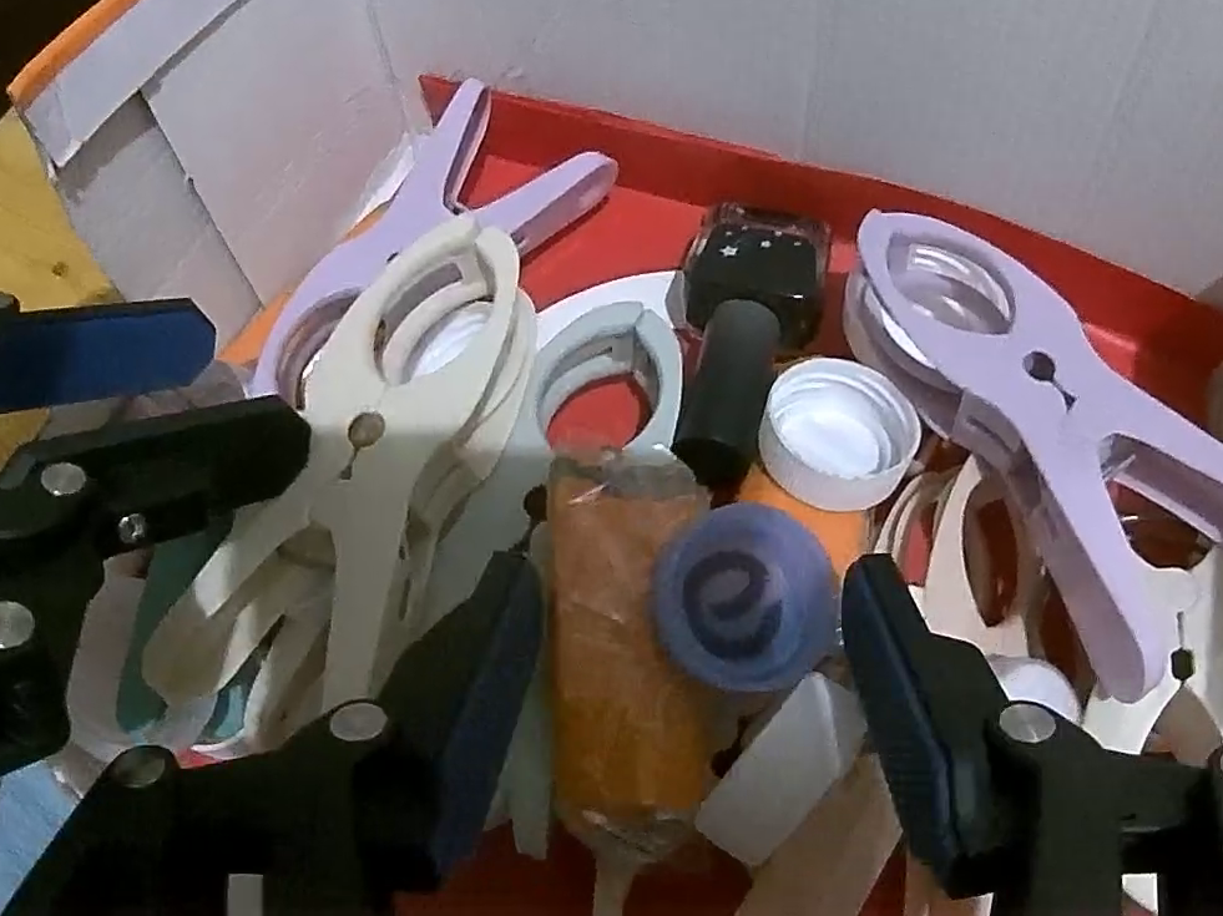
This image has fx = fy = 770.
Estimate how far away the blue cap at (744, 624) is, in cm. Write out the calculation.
Real span ≈ 3.1 cm
Edge pixels: (744, 502), (744, 692)
Span in pixels = 692 - 502 = 190 px
Depth = focal length * real span / span in pixels = 770 * 3.1 / 190 = 12.6 cm
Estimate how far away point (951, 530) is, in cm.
13.4
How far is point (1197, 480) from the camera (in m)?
0.121
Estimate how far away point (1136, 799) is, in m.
0.061
